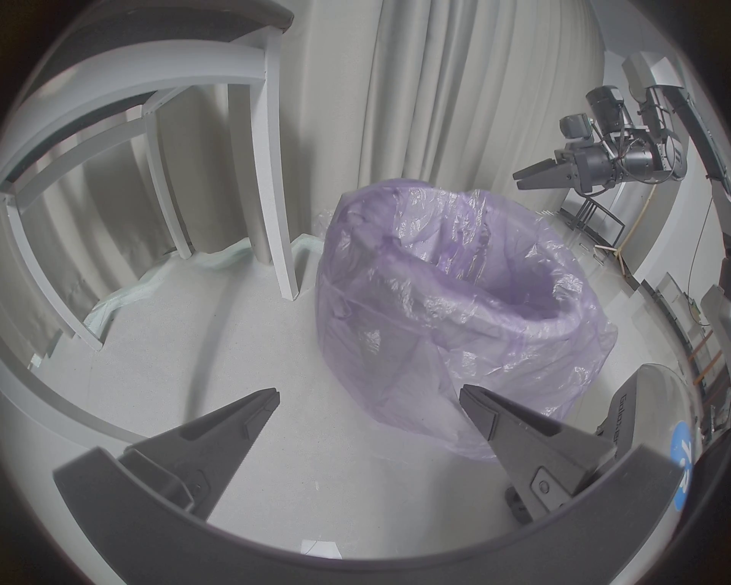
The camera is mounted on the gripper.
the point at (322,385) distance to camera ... 27.3 centimetres
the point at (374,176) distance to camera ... 47.1 centimetres
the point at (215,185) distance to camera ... 33.5 centimetres
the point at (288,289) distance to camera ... 35.7 centimetres
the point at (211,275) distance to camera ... 40.2 centimetres
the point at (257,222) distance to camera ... 34.8 centimetres
